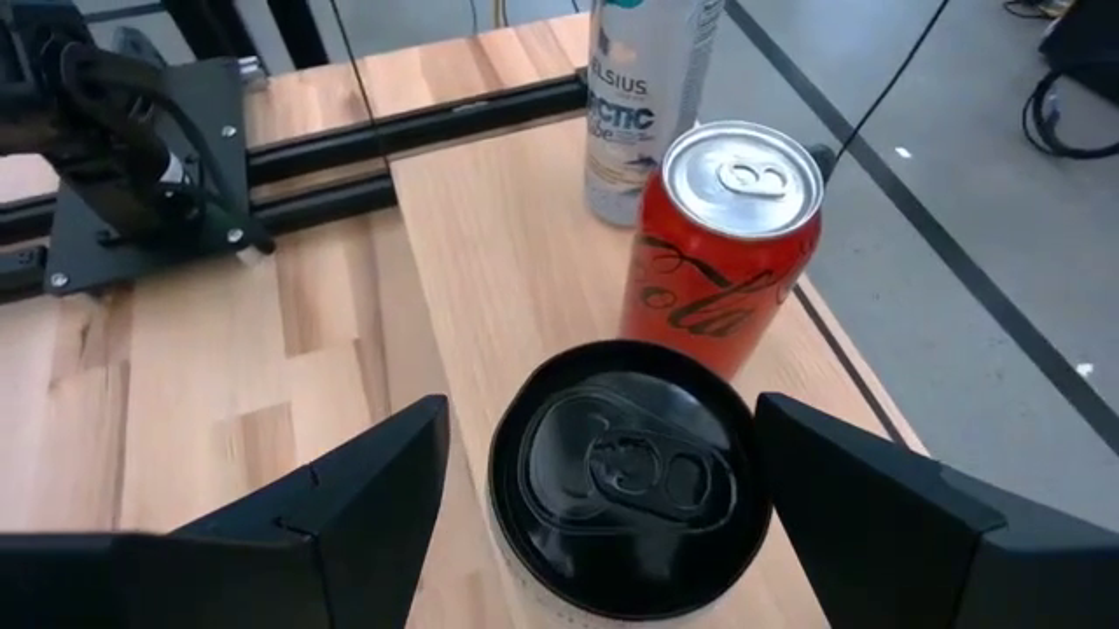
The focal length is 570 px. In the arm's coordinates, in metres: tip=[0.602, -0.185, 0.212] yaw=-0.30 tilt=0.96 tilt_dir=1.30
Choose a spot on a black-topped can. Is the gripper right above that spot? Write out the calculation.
Black-topped can: pixel (632, 481)
Going straight down, the gripper lands at: (611, 429)
Gap right in the picture ~ 0.003 m
Gap up in the picture ~ -0.011 m
Picture right, in the arm's axes = (cos(yaw), sin(yaw)) = (cos(-0.30), sin(-0.30)) = (0.955, -0.296)
Picture up, in the arm's axes = (-sin(yaw), cos(yaw)) = (0.296, 0.955)
Move = gap right * picture right + gap up * picture up = 0.003 * (0.955, -0.296) + (-0.011) * (0.296, 0.955) = (0.000, -0.011) m
Goal = tip + move = (0.602, -0.185) + (0.000, -0.011) = (0.602, -0.196) m
Length of the move = sqrt(0.000**2 + (-0.011)**2) = 0.011 m
Lined up (within 0.02 m)? 0.011 < 0.02, so yes
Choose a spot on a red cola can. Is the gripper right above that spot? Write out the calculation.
Red cola can: pixel (721, 236)
Going straight down, the gripper lands at: (611, 429)
Gap right in the picture ~ 0.041 m
Gap up in the picture ~ 0.082 m
Picture right, in the arm's axes = (cos(yaw), sin(yaw)) = (cos(-0.30), sin(-0.30)) = (0.955, -0.296)
Picture up, in the arm's axes = (-sin(yaw), cos(yaw)) = (0.296, 0.955)
Move = gap right * picture right + gap up * picture up = 0.041 * (0.955, -0.296) + 0.082 * (0.296, 0.955) = (0.063, 0.066) m
Goal = tip + move = (0.602, -0.185) + (0.063, 0.066) = (0.665, -0.119) m
Length of the move = sqrt(0.063**2 + 0.066**2) = 0.091 m
Lined up (within 0.02 m)? 0.091 >= 0.02, so no
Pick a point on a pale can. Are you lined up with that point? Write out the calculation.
Pale can: pixel (647, 79)
Going straight down, the gripper lands at: (611, 429)
Gap right in the picture ~ 0.026 m
Gap up in the picture ~ 0.183 m
Picture right, in the arm's axes = (cos(yaw), sin(yaw)) = (cos(-0.30), sin(-0.30)) = (0.955, -0.296)
Picture up, in the arm's axes = (-sin(yaw), cos(yaw)) = (0.296, 0.955)
Move = gap right * picture right + gap up * picture up = 0.026 * (0.955, -0.296) + 0.183 * (0.296, 0.955) = (0.079, 0.167) m
Goal = tip + move = (0.602, -0.185) + (0.079, 0.167) = (0.681, -0.018) m
Length of the move = sqrt(0.079**2 + 0.167**2) = 0.185 m
Lined up (within 0.02 m)? 0.185 >= 0.02, so no
